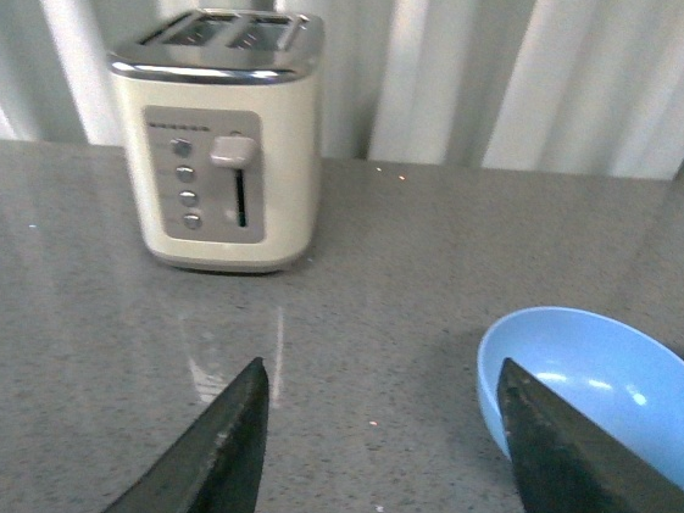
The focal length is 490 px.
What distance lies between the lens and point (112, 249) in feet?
1.511

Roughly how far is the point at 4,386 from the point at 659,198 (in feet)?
2.379

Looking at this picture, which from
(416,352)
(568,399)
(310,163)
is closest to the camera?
(568,399)

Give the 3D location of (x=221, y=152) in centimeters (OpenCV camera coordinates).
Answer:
(-8.3, -7.1, 33.3)

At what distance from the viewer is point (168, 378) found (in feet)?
1.091

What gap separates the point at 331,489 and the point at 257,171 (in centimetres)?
22.3

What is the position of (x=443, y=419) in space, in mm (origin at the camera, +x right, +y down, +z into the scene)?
(67, 108, 318)

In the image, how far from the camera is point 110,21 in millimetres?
585

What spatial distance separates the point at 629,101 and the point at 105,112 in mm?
685

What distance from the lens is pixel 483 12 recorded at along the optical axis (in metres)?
0.576

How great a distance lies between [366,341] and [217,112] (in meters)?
0.200

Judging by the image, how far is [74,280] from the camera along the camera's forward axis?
0.418m

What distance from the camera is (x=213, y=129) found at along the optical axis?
1.133 feet

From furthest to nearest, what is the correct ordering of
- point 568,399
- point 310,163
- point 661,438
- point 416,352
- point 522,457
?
point 310,163 > point 416,352 > point 568,399 > point 661,438 > point 522,457

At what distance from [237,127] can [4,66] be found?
18.49 inches

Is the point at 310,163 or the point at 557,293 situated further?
the point at 557,293

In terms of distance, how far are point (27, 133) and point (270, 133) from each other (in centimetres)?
50.0

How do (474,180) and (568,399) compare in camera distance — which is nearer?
(568,399)

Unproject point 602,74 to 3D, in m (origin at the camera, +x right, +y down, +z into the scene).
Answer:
(0.322, -0.224, 0.610)

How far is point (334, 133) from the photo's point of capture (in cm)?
66.3

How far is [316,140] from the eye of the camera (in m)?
0.431

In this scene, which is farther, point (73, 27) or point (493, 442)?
point (73, 27)

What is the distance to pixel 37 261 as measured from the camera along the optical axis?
0.439 metres
